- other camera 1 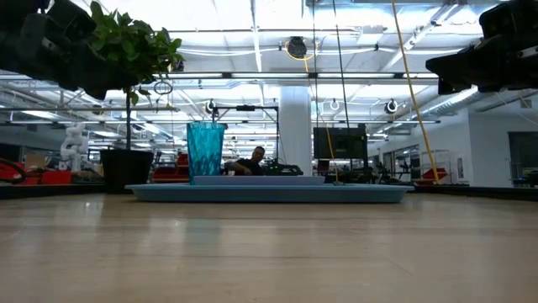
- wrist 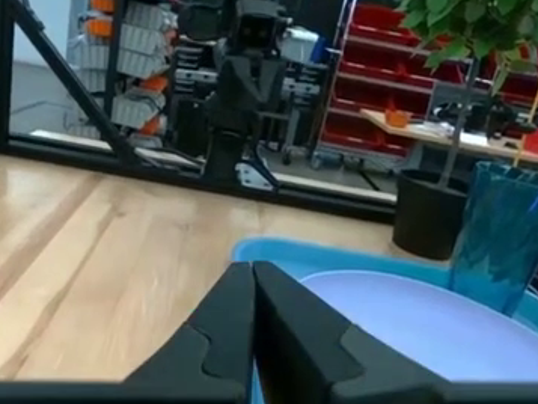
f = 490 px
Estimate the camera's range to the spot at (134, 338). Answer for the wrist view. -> ~0.370 metres
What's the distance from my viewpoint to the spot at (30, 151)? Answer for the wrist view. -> ~0.688 metres
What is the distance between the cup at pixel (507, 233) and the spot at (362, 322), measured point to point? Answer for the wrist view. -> ~0.157 metres
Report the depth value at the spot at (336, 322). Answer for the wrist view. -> ~0.077 metres
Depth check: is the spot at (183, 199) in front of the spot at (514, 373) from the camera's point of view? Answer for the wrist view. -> nope
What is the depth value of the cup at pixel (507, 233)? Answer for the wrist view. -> ~0.477 metres
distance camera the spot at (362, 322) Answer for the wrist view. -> ~0.454 metres
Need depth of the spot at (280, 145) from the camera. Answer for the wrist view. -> ~3.702 metres
